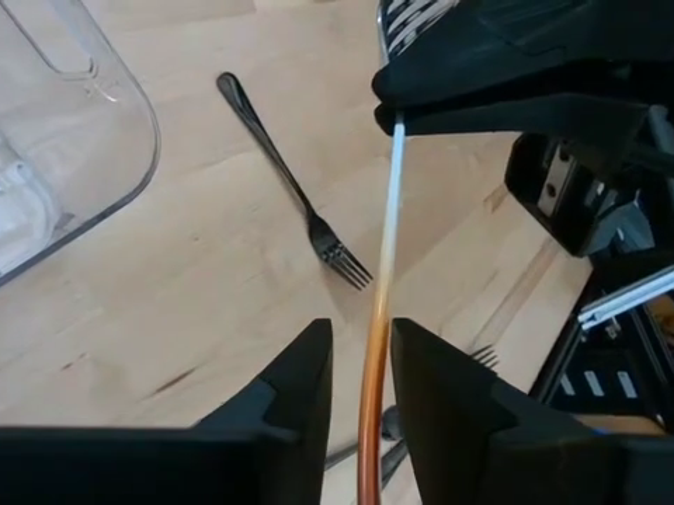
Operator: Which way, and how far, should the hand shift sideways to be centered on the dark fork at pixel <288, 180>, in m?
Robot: Left: 0.032 metres
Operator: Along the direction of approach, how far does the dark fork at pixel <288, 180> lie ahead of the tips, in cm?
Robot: 22.6 centimetres
